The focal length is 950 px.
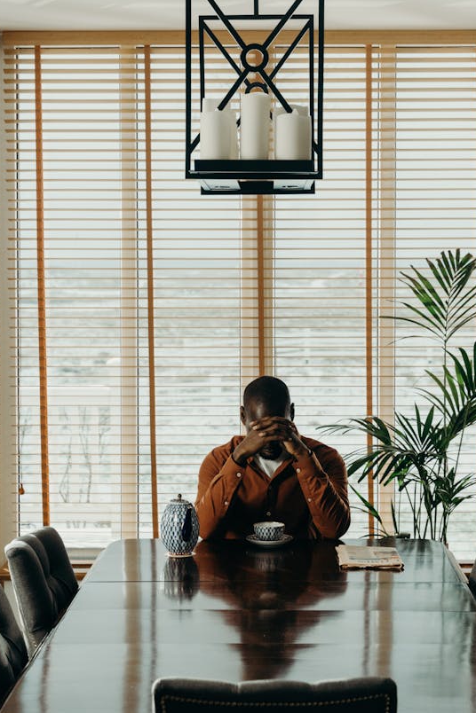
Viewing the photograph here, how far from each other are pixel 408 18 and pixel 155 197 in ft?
4.59

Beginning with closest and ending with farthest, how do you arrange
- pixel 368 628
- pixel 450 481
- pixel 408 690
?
pixel 408 690 → pixel 368 628 → pixel 450 481

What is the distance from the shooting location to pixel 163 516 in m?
3.01

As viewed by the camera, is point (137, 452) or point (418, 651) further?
point (137, 452)

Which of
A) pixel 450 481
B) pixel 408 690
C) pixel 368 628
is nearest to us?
pixel 408 690

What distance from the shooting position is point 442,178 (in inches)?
172

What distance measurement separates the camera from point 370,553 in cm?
304

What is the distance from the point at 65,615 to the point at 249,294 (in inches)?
89.3

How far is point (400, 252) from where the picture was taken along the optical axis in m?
4.42

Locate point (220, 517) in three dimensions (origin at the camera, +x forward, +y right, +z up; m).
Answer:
(3.20, -0.06, -0.55)

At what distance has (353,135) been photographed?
4412 millimetres

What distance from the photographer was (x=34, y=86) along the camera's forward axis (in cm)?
442

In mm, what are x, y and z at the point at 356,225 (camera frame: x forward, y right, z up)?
(4420, 556, 614)

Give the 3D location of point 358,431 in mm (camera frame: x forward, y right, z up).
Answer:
(4475, 571, -356)

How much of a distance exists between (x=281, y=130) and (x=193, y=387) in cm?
208

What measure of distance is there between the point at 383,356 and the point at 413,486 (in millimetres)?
632

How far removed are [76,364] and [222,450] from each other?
1292 mm

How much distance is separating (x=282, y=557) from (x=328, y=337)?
1.63m

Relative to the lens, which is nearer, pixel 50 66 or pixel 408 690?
pixel 408 690

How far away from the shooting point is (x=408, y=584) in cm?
273

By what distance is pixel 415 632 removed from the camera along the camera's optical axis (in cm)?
229

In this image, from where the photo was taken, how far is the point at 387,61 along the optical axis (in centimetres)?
438

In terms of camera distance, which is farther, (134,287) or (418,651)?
(134,287)
